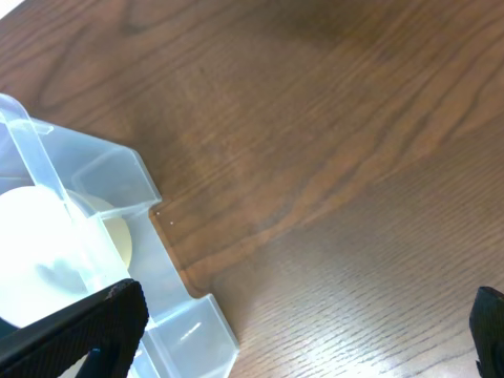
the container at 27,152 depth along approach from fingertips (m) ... 0.125
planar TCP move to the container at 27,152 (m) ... 0.171 to the left, 0.004 up
